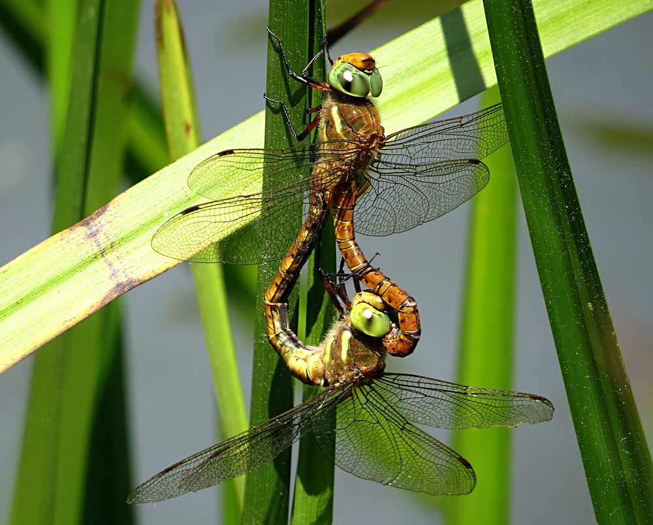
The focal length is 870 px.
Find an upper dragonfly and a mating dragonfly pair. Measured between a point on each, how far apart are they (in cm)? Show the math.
Upper dragonfly: at (334, 187), depth ~ 18.8 cm
Mating dragonfly pair: at (363, 325), depth ~ 18.5 cm
Gap across the image ~ 3.0 cm
Depth gap = 18.8 - 18.5 = 0.3 cm
Total distance = sqrt(gap across the image**2 + depth gap**2) = sqrt(3.0**2 + 0.3**2) = 3.0 cm
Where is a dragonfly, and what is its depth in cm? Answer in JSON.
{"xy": [362, 420], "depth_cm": 19.1}
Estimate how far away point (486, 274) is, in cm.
19.6
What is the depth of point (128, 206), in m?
0.159
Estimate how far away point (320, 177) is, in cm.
18.2
